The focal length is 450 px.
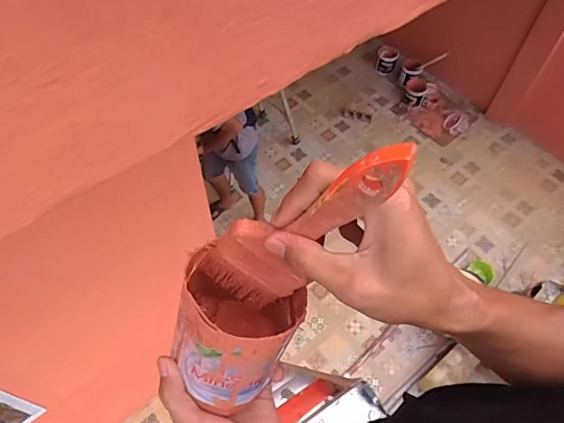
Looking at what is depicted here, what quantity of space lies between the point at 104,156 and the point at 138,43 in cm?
6.2

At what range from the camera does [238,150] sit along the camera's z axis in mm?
2623

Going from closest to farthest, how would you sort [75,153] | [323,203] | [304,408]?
[75,153] < [323,203] < [304,408]

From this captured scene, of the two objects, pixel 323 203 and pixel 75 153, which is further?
pixel 323 203

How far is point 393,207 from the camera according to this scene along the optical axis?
24.6cm

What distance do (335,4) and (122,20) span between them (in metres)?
0.131

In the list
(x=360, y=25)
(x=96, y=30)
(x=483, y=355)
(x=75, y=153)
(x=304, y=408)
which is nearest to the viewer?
(x=96, y=30)

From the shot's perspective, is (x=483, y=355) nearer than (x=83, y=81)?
No

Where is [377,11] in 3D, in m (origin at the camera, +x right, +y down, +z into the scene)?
(0.062, -0.129, 0.293)

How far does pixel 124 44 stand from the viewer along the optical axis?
0.185 metres

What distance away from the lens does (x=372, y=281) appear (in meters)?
0.252

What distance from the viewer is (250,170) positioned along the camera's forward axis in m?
2.750

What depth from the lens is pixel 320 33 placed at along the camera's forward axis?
0.270m

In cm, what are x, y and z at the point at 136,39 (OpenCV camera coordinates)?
(-6.1, -7.2, 18.8)

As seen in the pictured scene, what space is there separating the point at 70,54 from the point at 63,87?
1.5 centimetres

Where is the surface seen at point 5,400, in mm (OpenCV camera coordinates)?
(-1017, 694, 1660)

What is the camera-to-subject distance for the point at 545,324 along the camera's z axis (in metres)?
0.340

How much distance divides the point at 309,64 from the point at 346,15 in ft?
0.116

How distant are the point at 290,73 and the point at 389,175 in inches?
4.04

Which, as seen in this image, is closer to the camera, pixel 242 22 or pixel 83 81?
pixel 83 81

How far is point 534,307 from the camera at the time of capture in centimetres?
34.4

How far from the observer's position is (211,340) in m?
0.299

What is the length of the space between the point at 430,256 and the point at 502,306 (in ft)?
0.292
